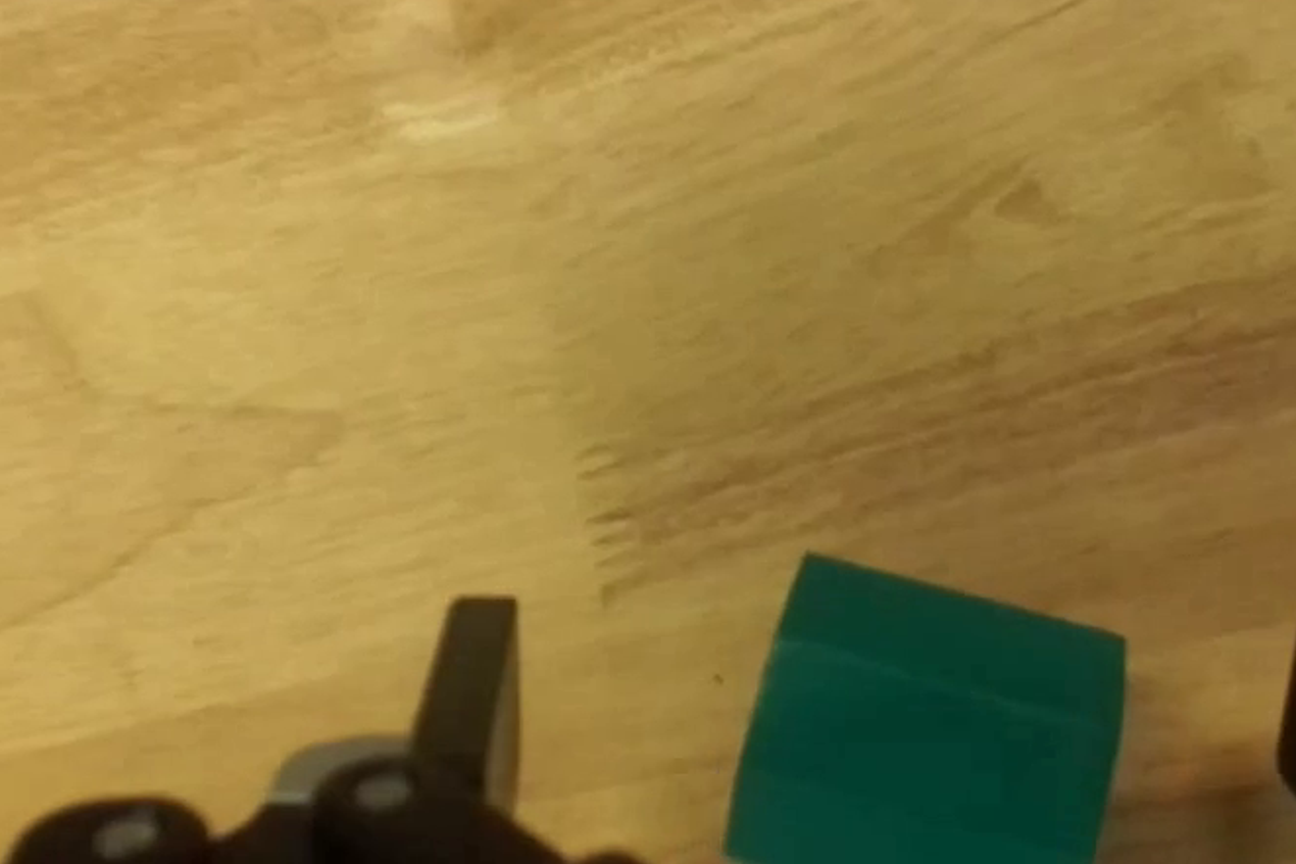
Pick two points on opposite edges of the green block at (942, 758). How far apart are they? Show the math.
Physical size ≈ 3.8 cm
Edge pixels: (755, 707), (1106, 803)
Size in the image = √((1106 − 755)² + (803 − 707)²) = 364 px
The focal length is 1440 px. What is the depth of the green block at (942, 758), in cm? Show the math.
Distance from the camera = focal length × physical size / size in the image = 1440 × 3.8 / 364 = 15.0 cm
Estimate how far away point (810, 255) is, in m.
0.205
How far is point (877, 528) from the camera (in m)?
0.197
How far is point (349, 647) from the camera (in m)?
0.206
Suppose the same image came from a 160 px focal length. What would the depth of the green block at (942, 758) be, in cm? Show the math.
Distance from the camera = focal length × physical size / size in the image = 160 × 3.8 / 364 = 1.7 cm
